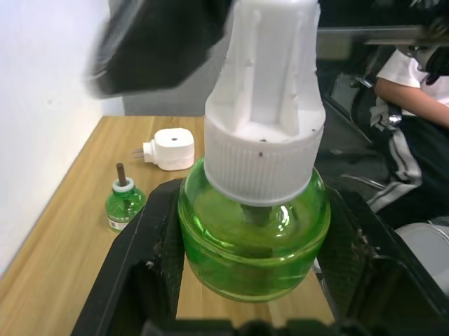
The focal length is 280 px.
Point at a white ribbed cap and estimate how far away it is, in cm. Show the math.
Position in the image: (265, 115)
Edges: (206, 103), (321, 103)
Span in the image = 321 - 206 = 115 px
Real span ≈ 2.5 cm
Distance from the camera = focal length × real span / span in the image = 280 × 2.5 / 115 = 6.1 cm
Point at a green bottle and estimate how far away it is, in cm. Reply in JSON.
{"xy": [125, 202], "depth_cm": 28.7}
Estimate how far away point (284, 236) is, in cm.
6.5
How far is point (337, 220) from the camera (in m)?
0.071
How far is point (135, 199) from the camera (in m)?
0.292
